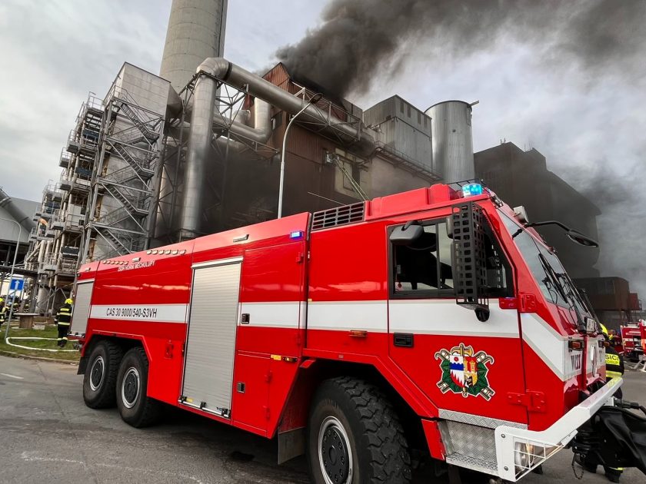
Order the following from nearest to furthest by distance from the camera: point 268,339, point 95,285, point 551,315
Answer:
point 551,315 < point 268,339 < point 95,285

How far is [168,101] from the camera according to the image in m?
28.1

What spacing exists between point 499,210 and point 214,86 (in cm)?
2233

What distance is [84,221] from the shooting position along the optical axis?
26450 mm

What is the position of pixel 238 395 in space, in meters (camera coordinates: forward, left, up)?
(4.03, 0.89, -1.60)

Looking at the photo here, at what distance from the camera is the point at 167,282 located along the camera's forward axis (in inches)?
214

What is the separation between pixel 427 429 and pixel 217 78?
2325cm

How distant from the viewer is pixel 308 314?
3725mm

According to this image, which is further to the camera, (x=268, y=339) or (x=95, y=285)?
(x=95, y=285)

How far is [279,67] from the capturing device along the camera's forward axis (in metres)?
31.6

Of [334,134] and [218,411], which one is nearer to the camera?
[218,411]

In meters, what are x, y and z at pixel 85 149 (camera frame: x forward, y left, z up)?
(27.82, 17.78, 6.96)

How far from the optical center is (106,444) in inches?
178

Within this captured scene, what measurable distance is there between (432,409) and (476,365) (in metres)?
0.45

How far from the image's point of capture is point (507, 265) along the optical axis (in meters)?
2.88

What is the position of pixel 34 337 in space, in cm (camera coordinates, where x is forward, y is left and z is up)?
(1537, 1209, -400)

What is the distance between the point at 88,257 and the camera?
2390 centimetres

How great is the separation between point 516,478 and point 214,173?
2852 cm

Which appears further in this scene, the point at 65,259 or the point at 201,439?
the point at 65,259

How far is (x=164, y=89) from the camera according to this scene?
2803cm

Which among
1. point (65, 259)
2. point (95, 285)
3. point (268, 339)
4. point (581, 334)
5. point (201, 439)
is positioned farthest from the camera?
point (65, 259)

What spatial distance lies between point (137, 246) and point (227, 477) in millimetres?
24611

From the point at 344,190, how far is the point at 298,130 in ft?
22.7
